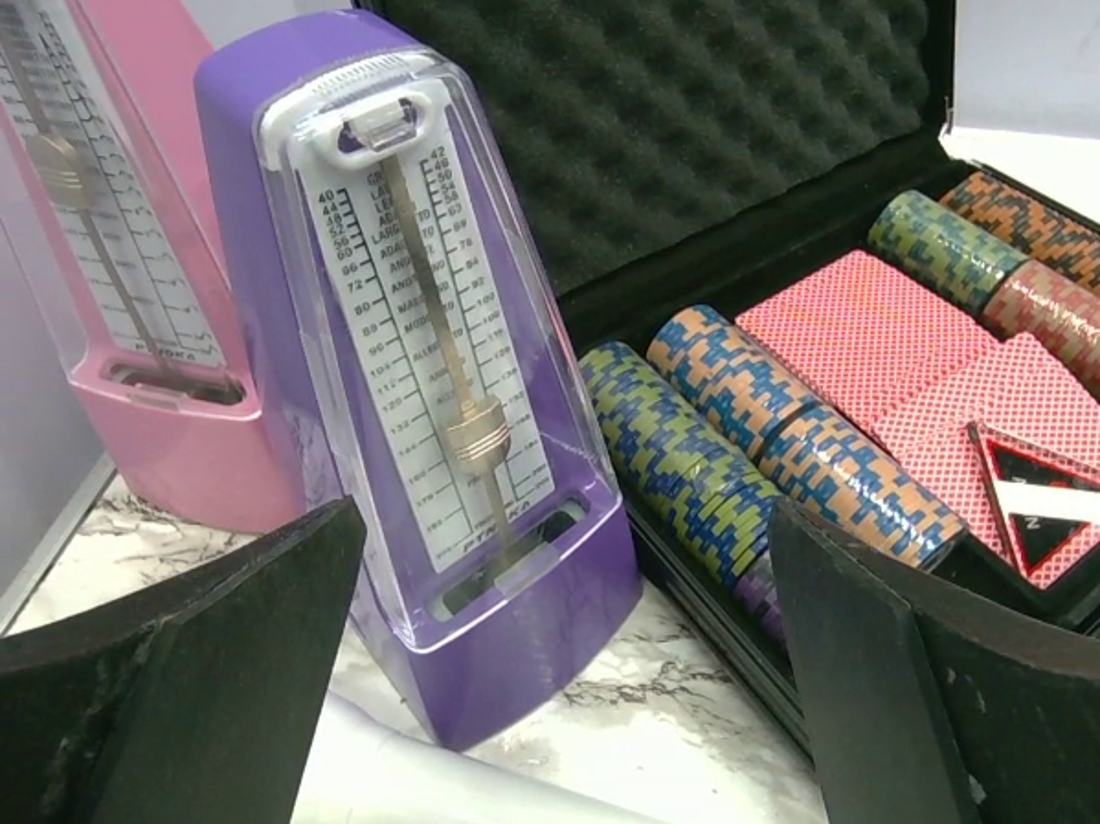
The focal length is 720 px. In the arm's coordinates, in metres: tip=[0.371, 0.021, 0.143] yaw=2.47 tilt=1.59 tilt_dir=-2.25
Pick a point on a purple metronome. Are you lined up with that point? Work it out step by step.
Purple metronome: pixel (423, 404)
Spot straight below the gripper: (571, 730)
Gap right in the image ≈ -0.033 m
Gap up in the image ≈ 0.030 m
Image right, in the arm's axes = (cos(yaw), sin(yaw)) = (cos(2.47), sin(2.47)) = (-0.783, 0.622)
Image up, in the arm's axes = (-sin(yaw), cos(yaw)) = (-0.622, -0.783)
Move = gap right × image right + gap up × image up = -0.033 × (-0.783, 0.622) + 0.030 × (-0.622, -0.783) = (0.007, -0.044) m
Target = tip + move = (0.371, 0.021) + (0.007, -0.044) = (0.378, -0.023) m
Distance to move = √(0.007² + (-0.044)²) = 0.045 m
Lined up (within 0.02 m)? 0.045 ≥ 0.02, so no
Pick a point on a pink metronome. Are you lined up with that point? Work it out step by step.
Pink metronome: pixel (111, 257)
Spot straight below the gripper: (571, 730)
Gap right in the image ≈ -0.143 m
Gap up in the image ≈ 0.102 m
Image right, in the arm's axes = (cos(yaw), sin(yaw)) = (cos(2.47), sin(2.47)) = (-0.783, 0.622)
Image up, in the arm's axes = (-sin(yaw), cos(yaw)) = (-0.622, -0.783)
Move = gap right × image right + gap up × image up = -0.143 × (-0.783, 0.622) + 0.102 × (-0.622, -0.783) = (0.049, -0.169) m
Target = tip + move = (0.371, 0.021) + (0.049, -0.169) = (0.420, -0.148) m
Distance to move = √(0.049² + (-0.169)²) = 0.176 m
Lined up (within 0.02 m)? 0.176 ≥ 0.02, so no
